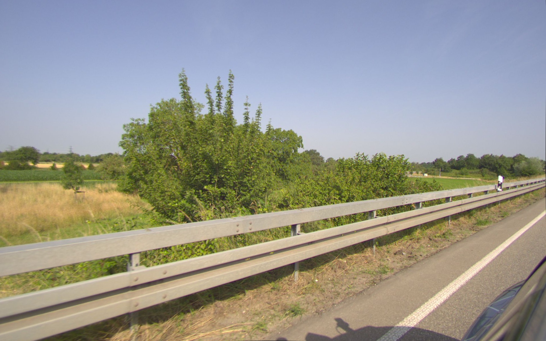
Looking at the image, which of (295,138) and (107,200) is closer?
(107,200)

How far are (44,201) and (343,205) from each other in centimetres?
2354

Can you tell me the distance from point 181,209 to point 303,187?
13.6 feet

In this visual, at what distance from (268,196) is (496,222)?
253 inches

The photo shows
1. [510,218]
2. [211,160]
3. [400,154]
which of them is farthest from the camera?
[400,154]

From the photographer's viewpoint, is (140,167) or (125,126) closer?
(140,167)

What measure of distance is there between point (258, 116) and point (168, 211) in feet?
10.6

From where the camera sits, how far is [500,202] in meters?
11.4

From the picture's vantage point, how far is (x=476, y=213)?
9367mm

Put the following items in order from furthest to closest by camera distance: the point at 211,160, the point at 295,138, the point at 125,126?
the point at 295,138
the point at 125,126
the point at 211,160

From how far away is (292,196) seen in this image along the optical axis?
8.84m

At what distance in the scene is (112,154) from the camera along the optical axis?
220 feet

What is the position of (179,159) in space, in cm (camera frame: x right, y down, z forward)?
(-238, -20, 744)

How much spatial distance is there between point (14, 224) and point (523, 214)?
2516cm

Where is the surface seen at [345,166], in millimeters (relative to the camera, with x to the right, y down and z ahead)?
(3417, -12, 12665)

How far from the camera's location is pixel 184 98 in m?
6.66

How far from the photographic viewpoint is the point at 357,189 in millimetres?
9730

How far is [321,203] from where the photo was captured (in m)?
10.1

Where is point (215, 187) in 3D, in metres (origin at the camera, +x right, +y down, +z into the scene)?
(-1.38, 0.50, 7.23)

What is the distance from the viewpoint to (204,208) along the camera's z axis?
6.54 metres

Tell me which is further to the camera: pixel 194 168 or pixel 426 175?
pixel 426 175

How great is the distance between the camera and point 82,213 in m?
20.0

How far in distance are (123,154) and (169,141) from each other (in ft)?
92.0
